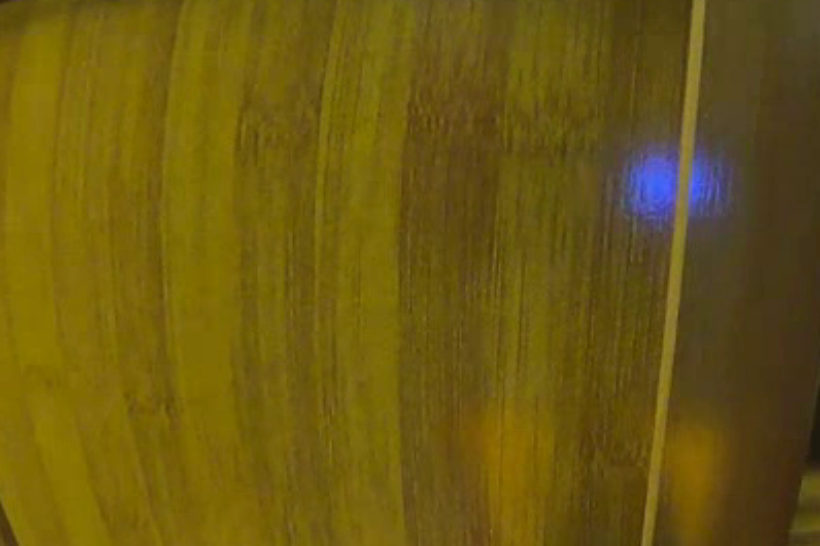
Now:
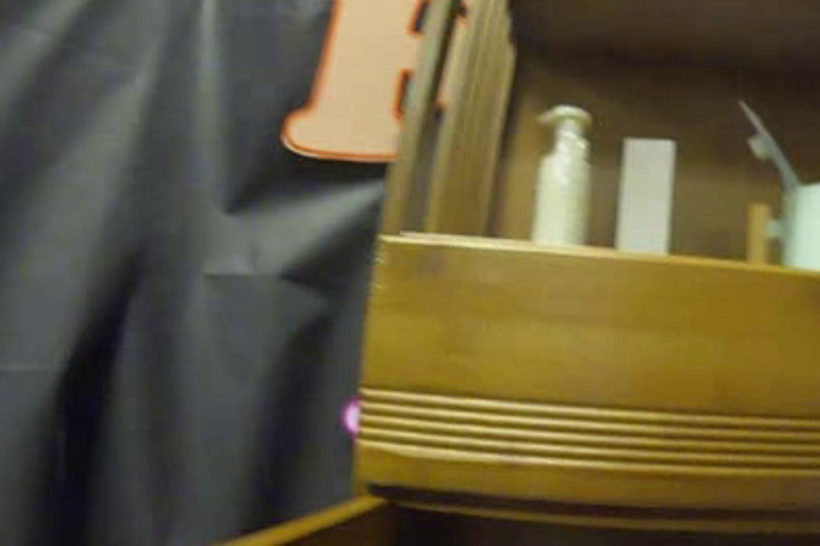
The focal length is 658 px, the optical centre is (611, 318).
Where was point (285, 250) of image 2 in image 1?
out of view
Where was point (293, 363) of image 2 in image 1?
out of view
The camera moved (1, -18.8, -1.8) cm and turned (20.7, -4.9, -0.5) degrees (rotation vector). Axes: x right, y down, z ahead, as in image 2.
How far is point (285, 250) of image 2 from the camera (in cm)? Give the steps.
Same point in image 1: out of view, so can't triangulate
Depth ~ 68.5 cm
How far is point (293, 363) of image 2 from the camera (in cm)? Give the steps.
Same point in image 1: out of view, so can't triangulate
Depth ~ 68.0 cm
